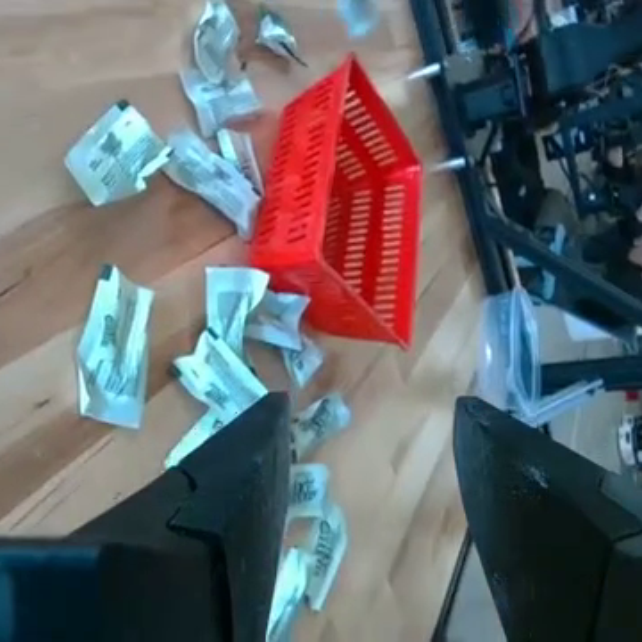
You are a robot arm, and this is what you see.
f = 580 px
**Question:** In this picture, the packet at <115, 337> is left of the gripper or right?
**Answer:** Left

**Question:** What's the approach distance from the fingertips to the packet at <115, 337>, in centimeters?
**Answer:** Approx. 12.3 cm

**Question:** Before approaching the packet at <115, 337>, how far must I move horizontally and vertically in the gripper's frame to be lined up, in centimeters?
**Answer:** Left: 9.7 cm, down: 3.0 cm

